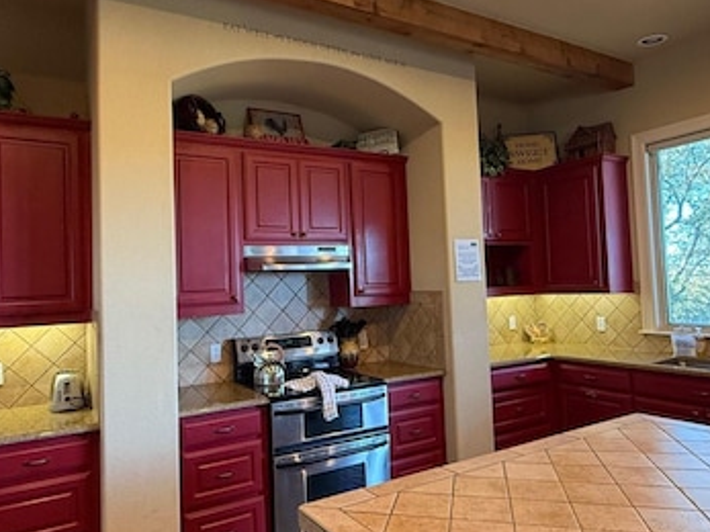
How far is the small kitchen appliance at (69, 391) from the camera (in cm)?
264.9
